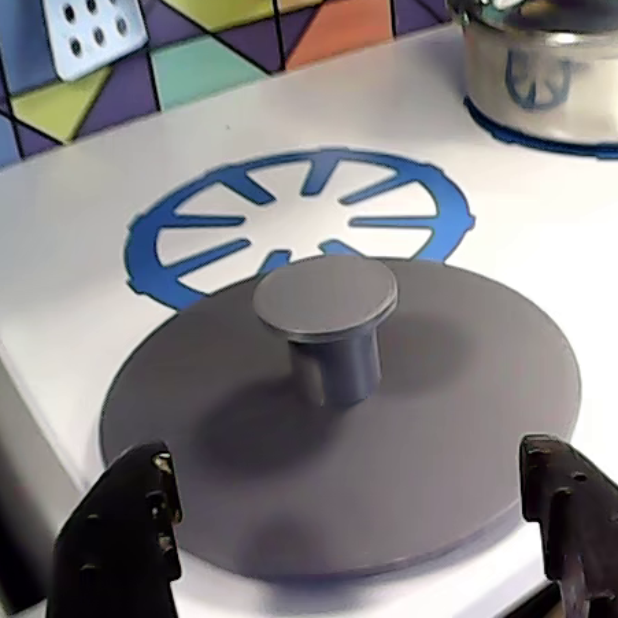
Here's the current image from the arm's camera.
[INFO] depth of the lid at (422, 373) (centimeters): 18
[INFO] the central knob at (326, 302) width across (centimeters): 2
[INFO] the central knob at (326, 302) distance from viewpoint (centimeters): 16
